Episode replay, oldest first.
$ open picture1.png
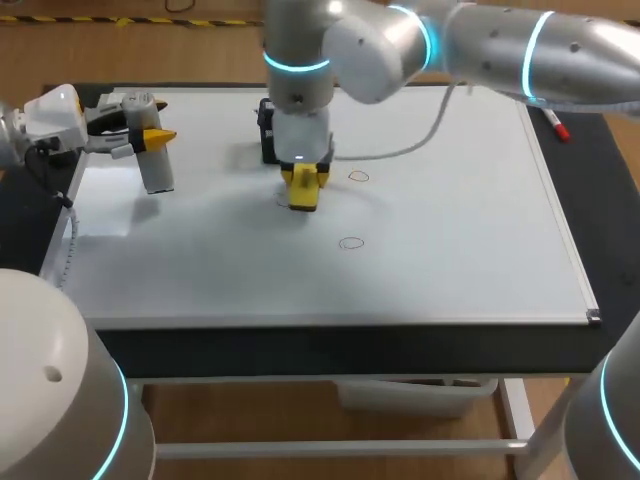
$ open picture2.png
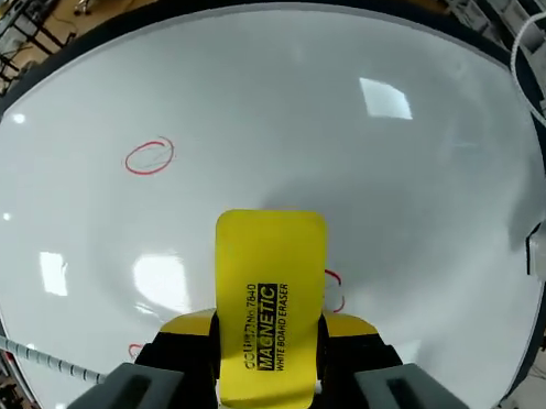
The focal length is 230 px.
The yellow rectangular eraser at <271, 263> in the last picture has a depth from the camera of nine centimetres.
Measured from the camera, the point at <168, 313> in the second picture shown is fourteen centimetres away.
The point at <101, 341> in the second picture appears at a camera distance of fourteen centimetres.
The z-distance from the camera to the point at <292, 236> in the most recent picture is nine centimetres.
